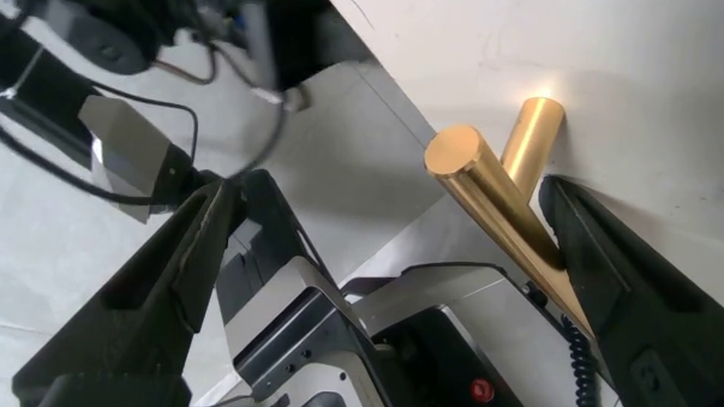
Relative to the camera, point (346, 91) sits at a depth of 64 cm.
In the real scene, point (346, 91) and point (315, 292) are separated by 34 cm, point to point.
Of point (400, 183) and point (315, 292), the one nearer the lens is point (315, 292).
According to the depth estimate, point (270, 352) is 44 cm from the camera.
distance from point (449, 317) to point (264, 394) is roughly 27 cm
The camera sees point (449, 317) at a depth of 56 cm.
